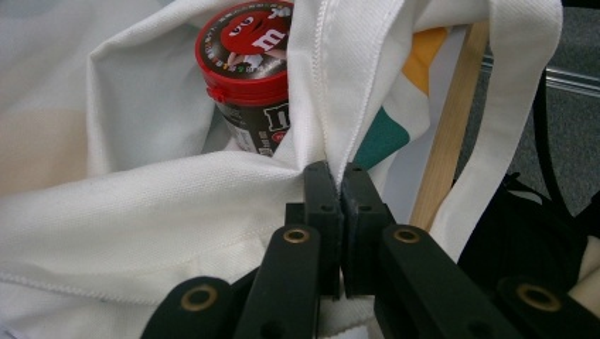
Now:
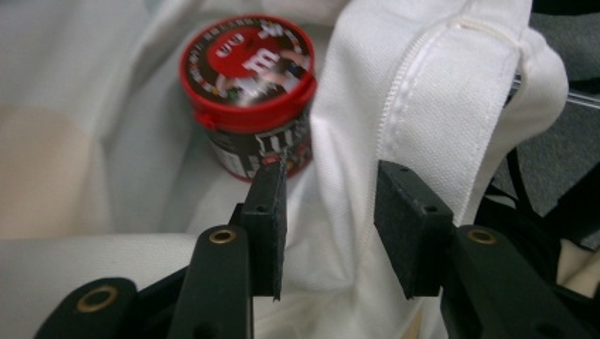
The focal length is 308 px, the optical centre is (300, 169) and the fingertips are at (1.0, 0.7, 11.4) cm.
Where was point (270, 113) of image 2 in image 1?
[276, 87]
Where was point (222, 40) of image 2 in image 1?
[235, 22]
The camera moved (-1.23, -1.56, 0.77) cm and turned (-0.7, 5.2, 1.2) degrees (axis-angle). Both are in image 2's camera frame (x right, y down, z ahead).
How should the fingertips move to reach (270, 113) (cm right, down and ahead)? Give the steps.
In image 1: (276, 87)
Lens distortion: small
With the camera's turn undone = (276, 87) rotated by (0.7, -5.2, -1.2) degrees = (246, 83)
Disparity in y = 83 - 113 = -30 px
Pixels from centre = 83 - 169 = -86 px
Depth = (focal length × move down - pixels from centre × move ahead) / disparity = (308 × (-1.56) - (-86) × 0.77) / (-30) = (-480.48 - (-66.22)) / (-30) = -414.26 / (-30) = 13.8 cm
Right of the camera = (x - centre x) × depth / focal length = (270 - 300) × 13.8 / 308 = -1.3 cm
Down from the camera = (y - centre y) × depth / focal length = (113 - 169) × 13.8 / 308 = -2.5 cm
Offset = (right, down, depth) - fingertips = (-1.3, -2.5, 13.8) - (1.0, 0.7, 11.4) = (-2.3, -3.2, 2.4) cm
Between the fingers? no
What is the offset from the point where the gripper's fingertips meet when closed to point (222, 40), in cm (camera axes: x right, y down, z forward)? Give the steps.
In image 1: (235, 22)
Lens distortion: small
With the camera's turn undone = (235, 22) rotated by (0.7, -5.2, -1.2) degrees = (201, 15)
Disparity in y = 15 - 40 = -25 px
Pixels from centre = 15 - 169 = -154 px
Depth = (focal length × move down - pixels from centre × move ahead) / disparity = (308 × (-1.56) - (-154) × 0.77) / (-25) = (-480.48 - (-118.58)) / (-25) = -361.9 / (-25) = 14.5 cm
Right of the camera = (x - centre x) × depth / focal length = (222 - 300) × 14.5 / 308 = -3.7 cm
Down from the camera = (y - centre y) × depth / focal length = (40 - 169) × 14.5 / 308 = -6.1 cm
Offset = (right, down, depth) - fingertips = (-3.7, -6.1, 14.5) - (1.0, 0.7, 11.4) = (-4.7, -6.8, 3.1) cm
Between the fingers? no
